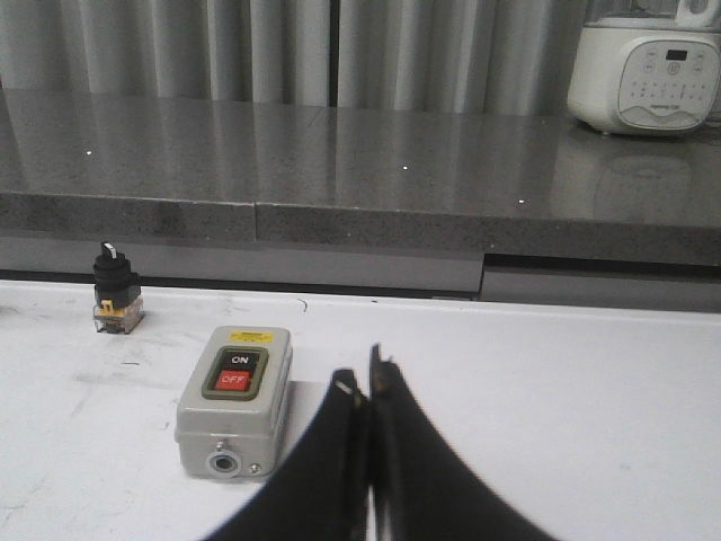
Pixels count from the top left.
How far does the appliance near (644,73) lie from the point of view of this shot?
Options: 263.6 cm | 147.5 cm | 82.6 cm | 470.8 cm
82.6 cm
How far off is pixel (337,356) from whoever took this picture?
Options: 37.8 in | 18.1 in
18.1 in
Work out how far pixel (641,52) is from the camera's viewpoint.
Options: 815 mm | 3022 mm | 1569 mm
815 mm
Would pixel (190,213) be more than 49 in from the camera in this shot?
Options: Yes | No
No
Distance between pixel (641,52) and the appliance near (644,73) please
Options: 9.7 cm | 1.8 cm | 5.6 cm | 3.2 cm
3.2 cm
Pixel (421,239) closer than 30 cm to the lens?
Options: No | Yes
No
